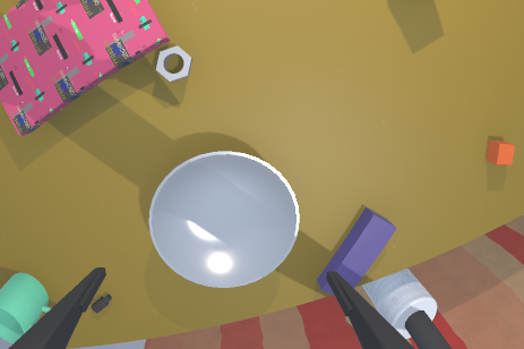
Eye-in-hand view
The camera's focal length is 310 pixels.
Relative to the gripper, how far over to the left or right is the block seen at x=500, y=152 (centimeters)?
Right: 38.9 centimeters.
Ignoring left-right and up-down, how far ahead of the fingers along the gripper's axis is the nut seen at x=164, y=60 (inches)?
8.0 inches.
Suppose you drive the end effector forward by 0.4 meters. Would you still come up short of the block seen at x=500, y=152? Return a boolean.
False
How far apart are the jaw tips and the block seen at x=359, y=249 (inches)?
11.2 inches.
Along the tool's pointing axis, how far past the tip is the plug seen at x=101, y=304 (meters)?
0.216 meters.
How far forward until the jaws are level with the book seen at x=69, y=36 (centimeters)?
18.8 centimeters.
